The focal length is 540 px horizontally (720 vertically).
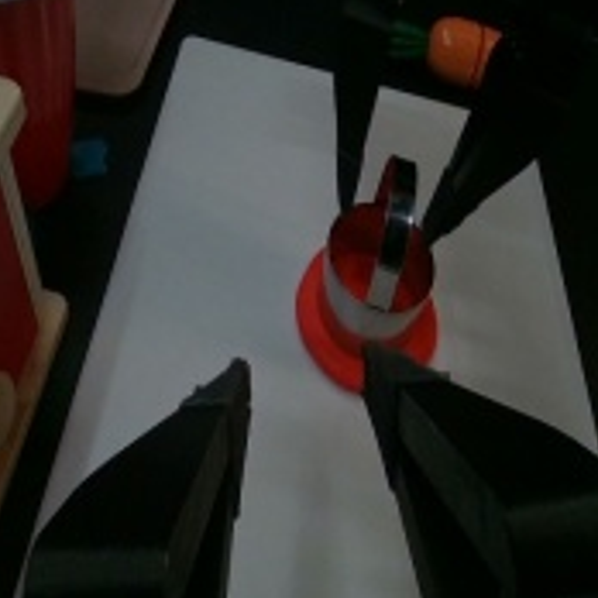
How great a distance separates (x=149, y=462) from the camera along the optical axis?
92 mm

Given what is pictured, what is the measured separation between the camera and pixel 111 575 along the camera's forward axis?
70mm

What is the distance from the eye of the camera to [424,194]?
358 millimetres

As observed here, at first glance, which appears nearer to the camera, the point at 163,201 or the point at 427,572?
the point at 427,572

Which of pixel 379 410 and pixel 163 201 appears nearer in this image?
pixel 379 410

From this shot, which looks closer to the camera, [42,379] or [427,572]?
[427,572]

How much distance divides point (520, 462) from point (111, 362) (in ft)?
0.711

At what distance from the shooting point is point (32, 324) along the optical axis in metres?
0.246

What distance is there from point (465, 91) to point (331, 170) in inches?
5.66

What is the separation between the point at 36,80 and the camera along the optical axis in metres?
0.243

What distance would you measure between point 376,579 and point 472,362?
0.110 metres

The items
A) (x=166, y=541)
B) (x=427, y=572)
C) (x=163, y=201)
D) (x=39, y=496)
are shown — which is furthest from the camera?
(x=163, y=201)

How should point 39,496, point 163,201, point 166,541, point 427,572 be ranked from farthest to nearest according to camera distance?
1. point 163,201
2. point 39,496
3. point 427,572
4. point 166,541

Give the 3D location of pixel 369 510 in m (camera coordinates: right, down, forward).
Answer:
(0.033, 0.073, 0.249)

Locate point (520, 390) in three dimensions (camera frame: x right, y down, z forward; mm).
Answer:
(122, 37, 294)

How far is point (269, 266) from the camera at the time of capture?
12.05 inches

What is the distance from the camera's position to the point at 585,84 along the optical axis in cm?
46.0

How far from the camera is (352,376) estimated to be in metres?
0.271

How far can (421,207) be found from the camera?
35.1 centimetres

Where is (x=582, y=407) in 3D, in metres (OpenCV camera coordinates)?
(0.157, 0.045, 0.295)

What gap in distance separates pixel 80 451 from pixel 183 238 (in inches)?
4.17

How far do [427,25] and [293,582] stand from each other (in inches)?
14.71

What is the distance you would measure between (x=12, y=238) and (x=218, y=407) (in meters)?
0.143
